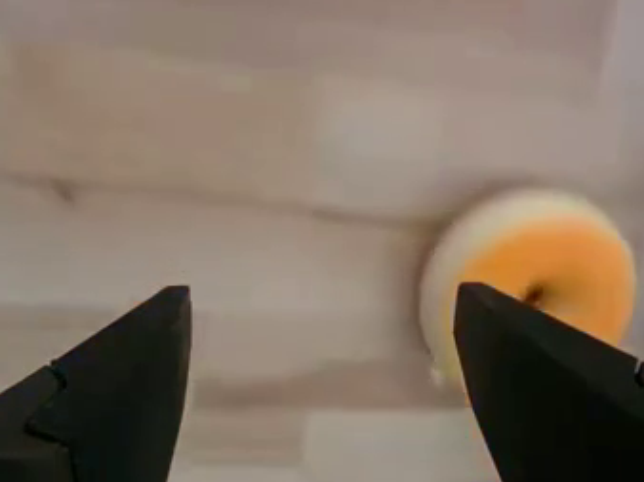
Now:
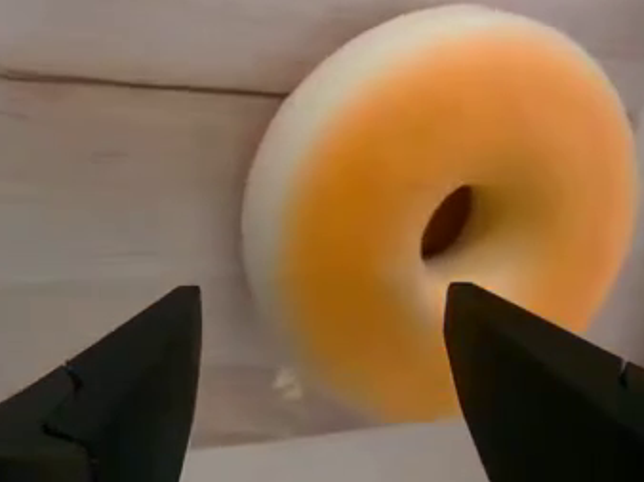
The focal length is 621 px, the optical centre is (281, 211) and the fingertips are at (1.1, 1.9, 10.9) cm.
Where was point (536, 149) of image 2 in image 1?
[575, 267]
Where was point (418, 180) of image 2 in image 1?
[512, 277]
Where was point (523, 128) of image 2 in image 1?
[568, 256]
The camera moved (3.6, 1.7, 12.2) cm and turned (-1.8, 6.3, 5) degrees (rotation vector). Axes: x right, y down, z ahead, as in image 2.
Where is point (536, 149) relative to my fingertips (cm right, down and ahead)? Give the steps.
Same point in image 1: (575, 267)
Lens distortion: small
Corrected for the turn = (575, 267) rotated by (1.8, -6.3, -5) degrees = (498, 224)
Disparity in y = 224 - 149 = 75 px
Pixels from centre = 224 - 211 = 13 px
Depth = (focal length * move down - pixels from centre * move ahead) / disparity = (621 * 1.7 - 13 * 12.2) / 75 = (1055.7 - 158.6) / 75 = 897.1 / 75 = 12.0 cm
Right of the camera = (x - centre x) * depth / focal length = (536 - 281) * 12.0 / 621 = 4.9 cm
Down from the camera = (y - centre y) * depth / focal length = (149 - 211) * 12.0 / 621 = -1.2 cm
Offset = (right, down, depth) - fingertips = (4.9, -1.2, 12.0) - (1.1, 1.9, 10.9) = (3.8, -3.1, 1.1) cm
Is that point where the fingertips would close? no
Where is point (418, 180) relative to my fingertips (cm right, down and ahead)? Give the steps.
Same point in image 1: (512, 277)
Lens distortion: small
Corrected for the turn = (512, 277) rotated by (1.8, -6.3, -5) degrees = (440, 239)
Disparity in y = 239 - 180 = 59 px
Pixels from centre = 239 - 211 = 28 px
Depth = (focal length * move down - pixels from centre * move ahead) / disparity = (621 * 1.7 - 28 * 12.2) / 59 = (1055.7 - 341.6) / 59 = 714.1 / 59 = 12.1 cm
Right of the camera = (x - centre x) * depth / focal length = (418 - 281) * 12.1 / 621 = 2.7 cm
Down from the camera = (y - centre y) * depth / focal length = (180 - 211) * 12.1 / 621 = -0.6 cm
Offset = (right, down, depth) - fingertips = (2.7, -0.6, 12.1) - (1.1, 1.9, 10.9) = (1.6, -2.5, 1.2) cm
Is that point where the fingertips would close? no
